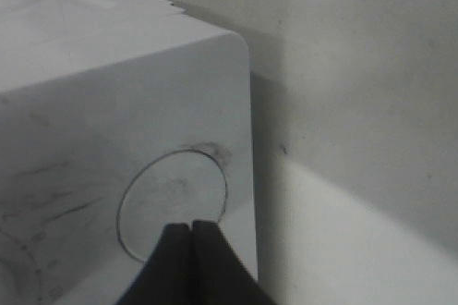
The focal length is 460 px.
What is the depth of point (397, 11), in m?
0.106
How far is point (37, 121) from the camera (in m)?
0.103
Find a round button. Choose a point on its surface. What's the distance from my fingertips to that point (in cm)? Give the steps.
Where the fingertips would meet: pixel (189, 257), depth ~ 12.0 cm
Round button: pixel (162, 196), depth ~ 12.8 cm
Ahead = object depth - fingertip depth = 12.8 - 12.0 = 0.8 cm
Right of the fingertips ~ -0.8 cm
Down from the fingertips ~ -1.5 cm
Straight-line distance = sqrt(ahead**2 + right**2 + down**2) = sqrt(0.8**2 + (-0.8)**2 + (-1.5)**2) = 1.9 cm
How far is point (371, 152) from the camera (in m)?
0.125
